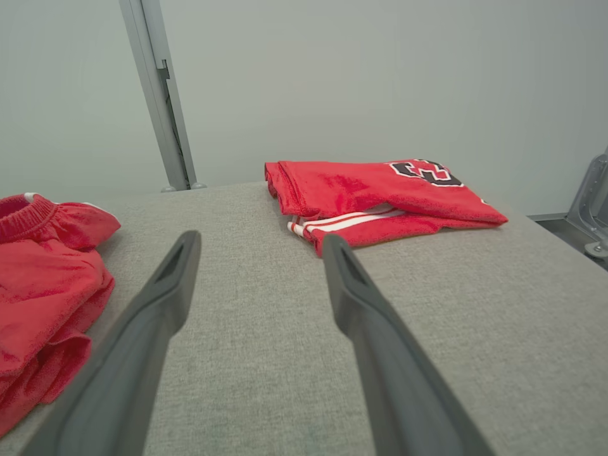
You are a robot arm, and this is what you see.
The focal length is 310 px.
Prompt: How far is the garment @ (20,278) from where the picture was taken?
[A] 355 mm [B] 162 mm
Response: B

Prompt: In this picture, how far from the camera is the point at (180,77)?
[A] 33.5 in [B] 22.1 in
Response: B

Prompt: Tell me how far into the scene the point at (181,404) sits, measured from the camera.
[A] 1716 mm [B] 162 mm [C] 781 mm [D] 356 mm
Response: B

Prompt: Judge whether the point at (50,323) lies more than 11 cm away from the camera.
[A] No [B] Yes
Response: B

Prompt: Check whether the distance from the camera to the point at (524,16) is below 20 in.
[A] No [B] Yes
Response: A

